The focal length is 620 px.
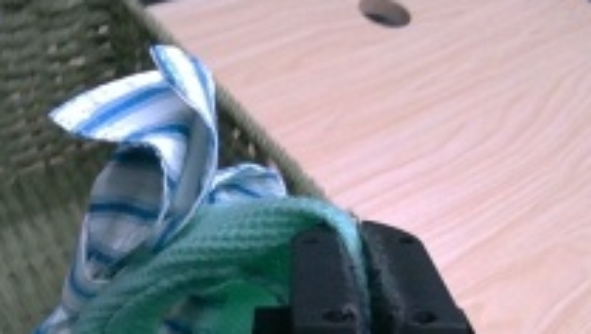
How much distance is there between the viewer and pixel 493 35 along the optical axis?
1.928 ft

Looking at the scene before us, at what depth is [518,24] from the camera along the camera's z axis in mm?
612

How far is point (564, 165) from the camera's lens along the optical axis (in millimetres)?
473

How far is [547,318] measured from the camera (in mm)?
364

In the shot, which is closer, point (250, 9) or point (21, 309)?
point (21, 309)

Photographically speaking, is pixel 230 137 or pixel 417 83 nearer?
pixel 230 137

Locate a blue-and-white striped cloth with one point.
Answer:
[134,162]

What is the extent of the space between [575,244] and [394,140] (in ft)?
0.473

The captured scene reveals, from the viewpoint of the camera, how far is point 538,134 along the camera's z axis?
0.496 m

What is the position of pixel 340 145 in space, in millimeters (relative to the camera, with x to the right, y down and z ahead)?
(32, -14, 436)

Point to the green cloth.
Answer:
(165, 332)

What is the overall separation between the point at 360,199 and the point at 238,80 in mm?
134

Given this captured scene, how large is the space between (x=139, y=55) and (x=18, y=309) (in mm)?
140

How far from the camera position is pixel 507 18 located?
24.26 inches

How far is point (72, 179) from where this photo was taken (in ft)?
1.183

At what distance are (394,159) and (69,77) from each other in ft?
0.726

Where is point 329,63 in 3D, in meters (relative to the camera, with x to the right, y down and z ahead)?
(0.027, -0.081, 0.501)

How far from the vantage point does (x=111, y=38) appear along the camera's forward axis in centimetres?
33.0
